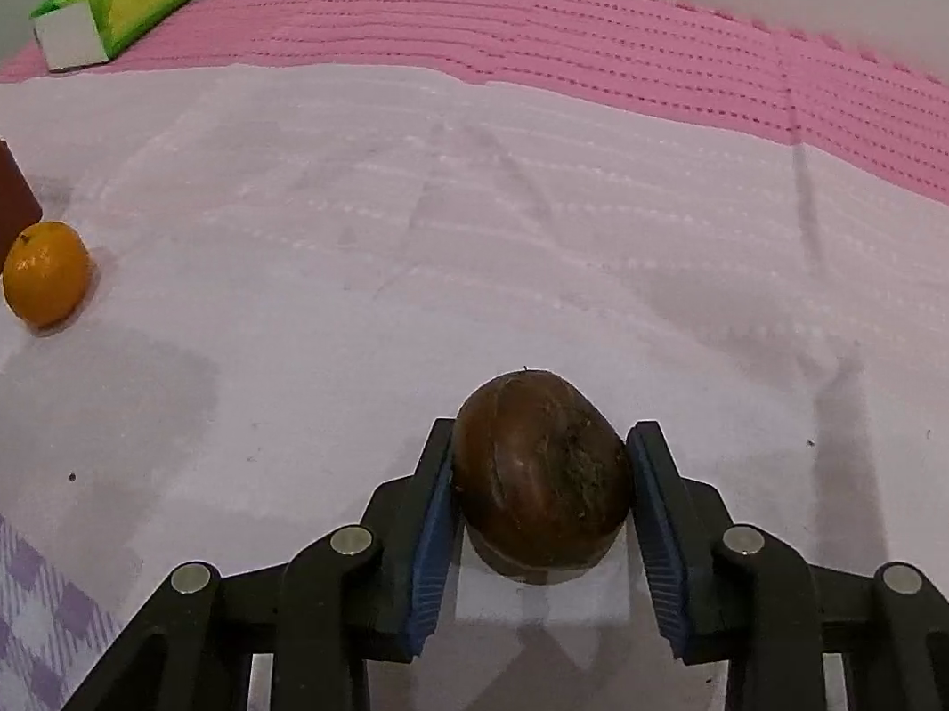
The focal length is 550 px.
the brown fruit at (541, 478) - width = 3.4 centimetres.
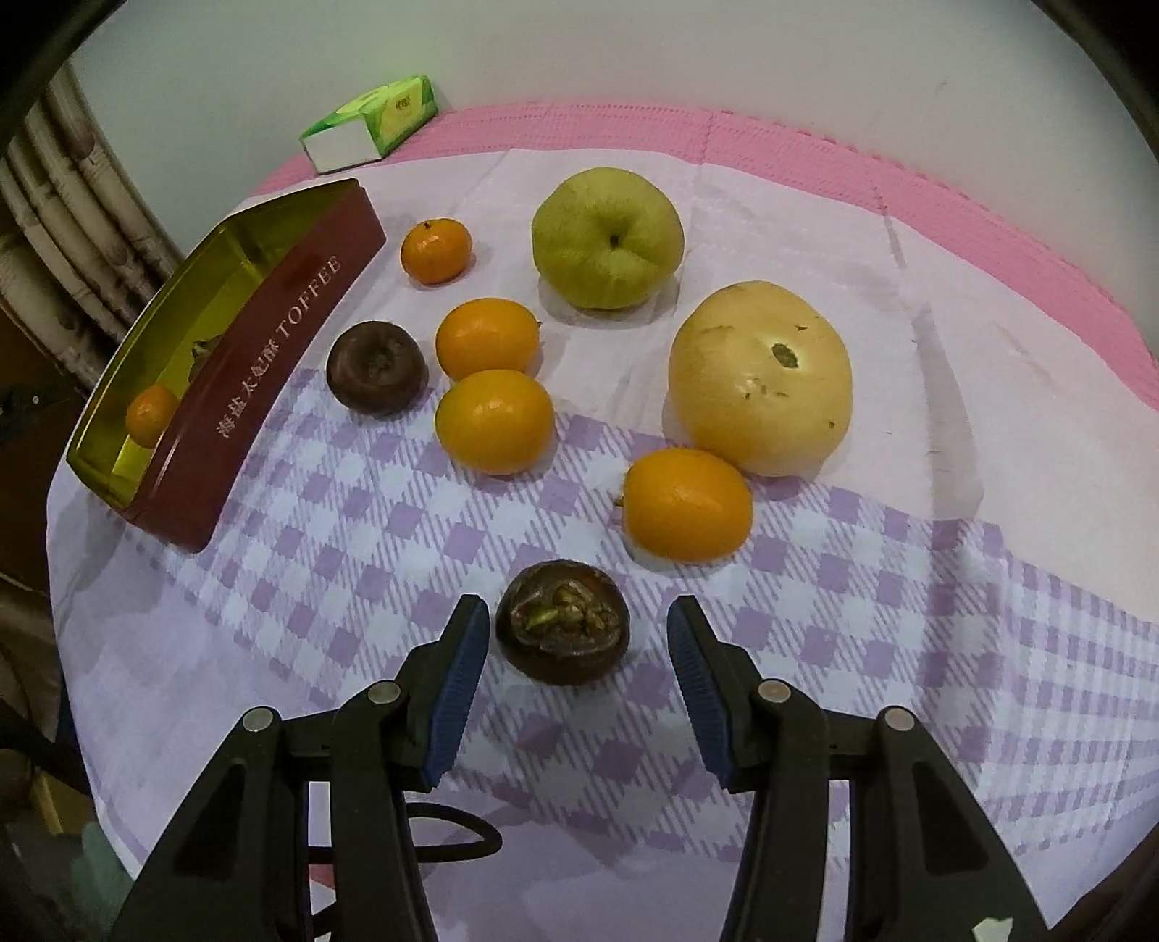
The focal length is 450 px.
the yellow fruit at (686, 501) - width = 3.9 centimetres.
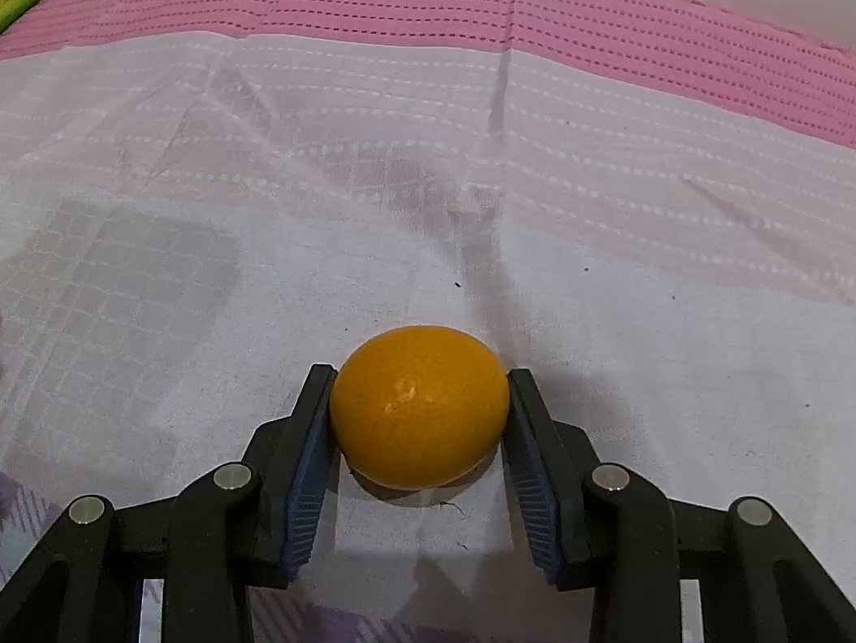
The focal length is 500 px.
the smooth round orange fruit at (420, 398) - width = 3.7 centimetres.
